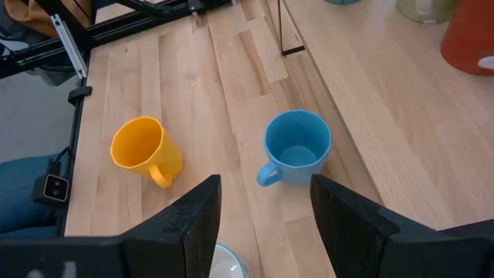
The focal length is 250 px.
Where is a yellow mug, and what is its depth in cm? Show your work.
Pixel: (162, 163)
Endpoints: (116, 132), (183, 164)
Size in pixels = sqrt((183 - 116)^2 + (164 - 132)^2) = 74 px
True size ≈ 12.0 cm
Depth = focal length * true size / size in pixels = 250 * 12.0 / 74 = 40.5 cm
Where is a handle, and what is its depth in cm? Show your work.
Pixel: (268, 177)
Endpoints: (259, 184), (277, 169)
Size in pixels = sqrt((277 - 259)^2 + (184 - 169)^2) = 23 px
True size ≈ 3.2 cm
Depth = focal length * true size / size in pixels = 250 * 3.2 / 23 = 34.8 cm
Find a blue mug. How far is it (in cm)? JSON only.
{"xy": [297, 138], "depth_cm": 39.9}
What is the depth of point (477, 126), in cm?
24.1
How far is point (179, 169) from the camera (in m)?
0.448
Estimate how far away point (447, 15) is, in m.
0.302
